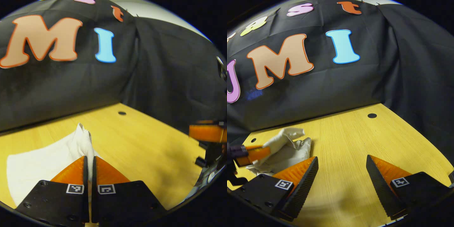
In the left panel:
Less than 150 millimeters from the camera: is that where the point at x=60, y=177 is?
yep
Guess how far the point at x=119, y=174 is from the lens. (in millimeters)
approx. 90 millimeters
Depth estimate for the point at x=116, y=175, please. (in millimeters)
approx. 89 millimeters
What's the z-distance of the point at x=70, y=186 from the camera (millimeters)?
approx. 56 millimeters
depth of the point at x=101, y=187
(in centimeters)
approx. 6.3 centimeters
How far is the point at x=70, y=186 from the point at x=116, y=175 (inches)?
approx. 2.0 inches
